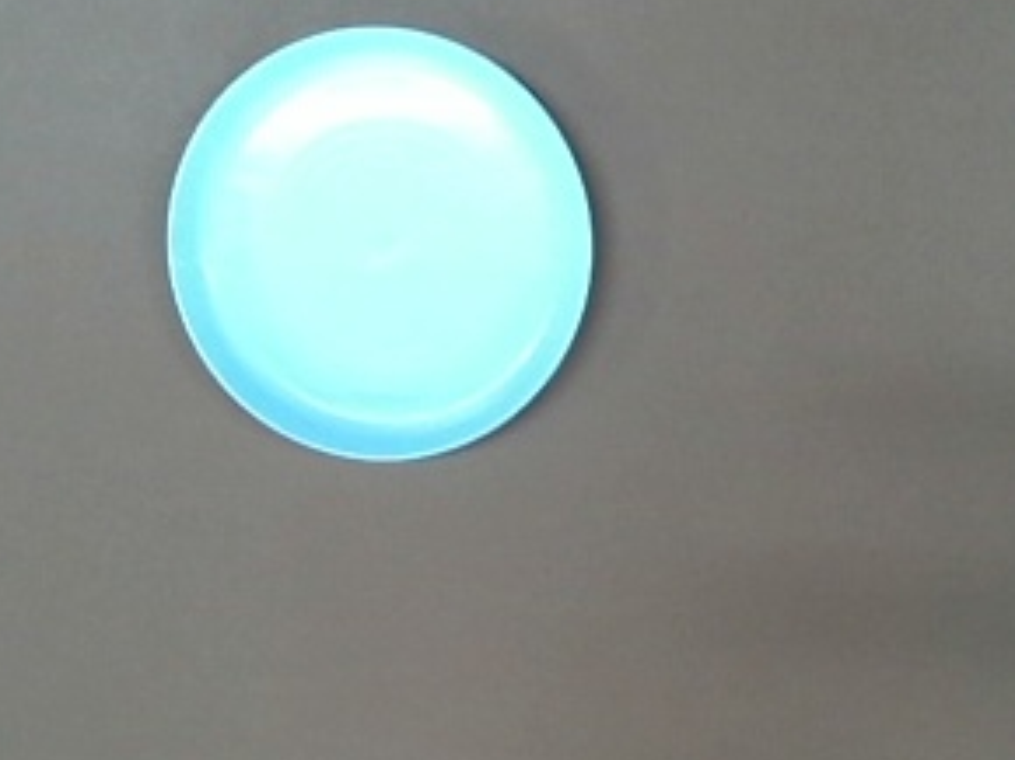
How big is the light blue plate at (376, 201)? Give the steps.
Physical size ≈ 18.5 cm
Edge pixels: (379, 29), (379, 460)
Apparent size = 460 − 29 = 431 px
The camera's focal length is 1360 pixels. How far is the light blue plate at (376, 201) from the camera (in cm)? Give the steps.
Depth = focal length × physical size / apparent size = 1360 × 18.5 / 431 = 58.4 cm
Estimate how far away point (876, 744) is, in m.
0.637
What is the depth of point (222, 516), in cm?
63.2
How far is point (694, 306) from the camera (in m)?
0.601
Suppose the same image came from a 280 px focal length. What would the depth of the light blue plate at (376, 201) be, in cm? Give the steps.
Depth = focal length × physical size / apparent size = 280 × 18.5 / 431 = 12.0 cm
